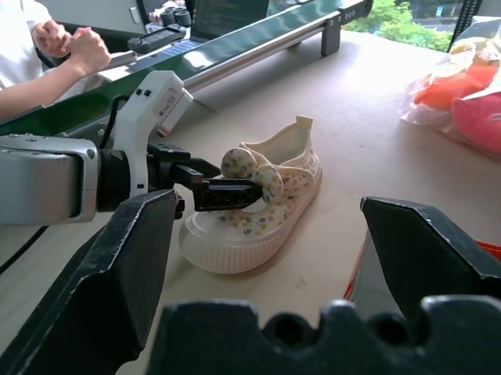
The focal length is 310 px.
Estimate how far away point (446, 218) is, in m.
0.072
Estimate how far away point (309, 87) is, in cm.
47.0
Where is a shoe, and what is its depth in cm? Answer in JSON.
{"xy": [232, 241], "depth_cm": 25.3}
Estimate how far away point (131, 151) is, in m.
0.220
